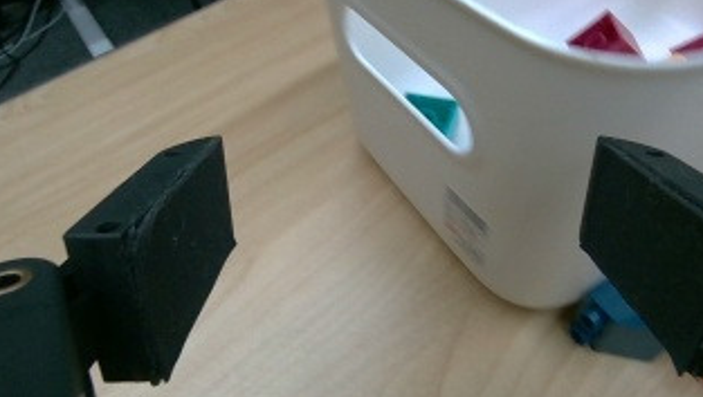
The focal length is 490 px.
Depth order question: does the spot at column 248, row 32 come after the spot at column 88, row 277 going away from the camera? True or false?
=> True
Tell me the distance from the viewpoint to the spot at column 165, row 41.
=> 40.0 cm
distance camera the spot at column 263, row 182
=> 29.1 cm
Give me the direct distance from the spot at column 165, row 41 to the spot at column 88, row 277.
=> 37.4 cm
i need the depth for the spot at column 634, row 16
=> 33.1 cm
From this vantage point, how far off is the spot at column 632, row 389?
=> 19.6 cm
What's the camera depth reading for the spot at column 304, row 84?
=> 34.3 cm
